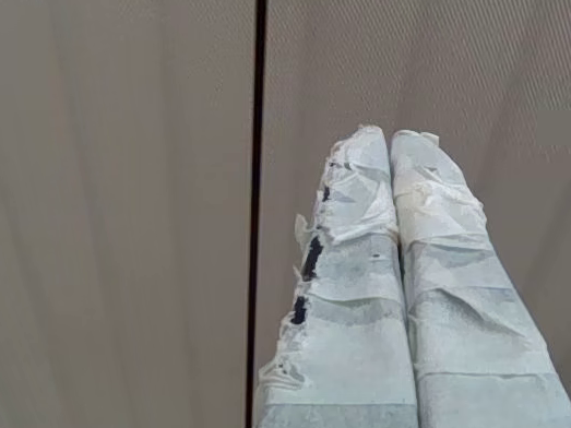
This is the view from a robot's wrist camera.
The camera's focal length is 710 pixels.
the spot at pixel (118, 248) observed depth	24.0 inches
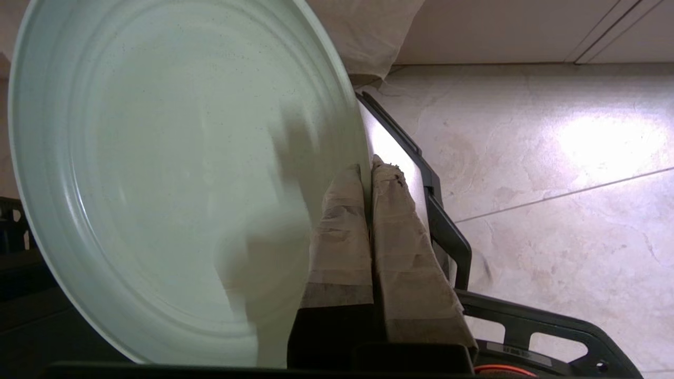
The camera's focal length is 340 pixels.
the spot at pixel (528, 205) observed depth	23.9 inches
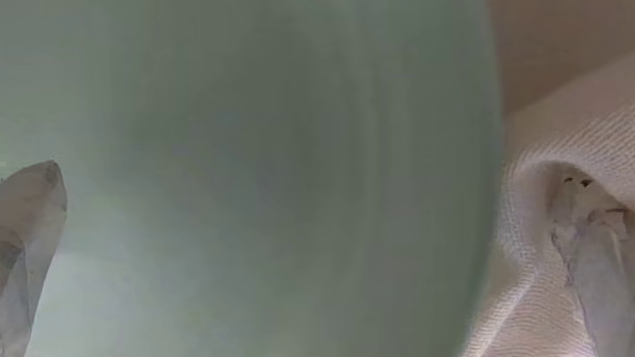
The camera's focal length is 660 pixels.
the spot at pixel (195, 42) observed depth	5.8 inches
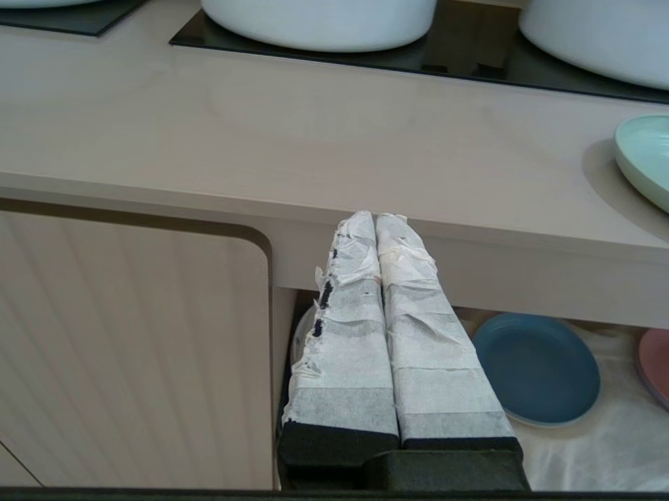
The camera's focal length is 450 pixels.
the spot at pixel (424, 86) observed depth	18.7 inches
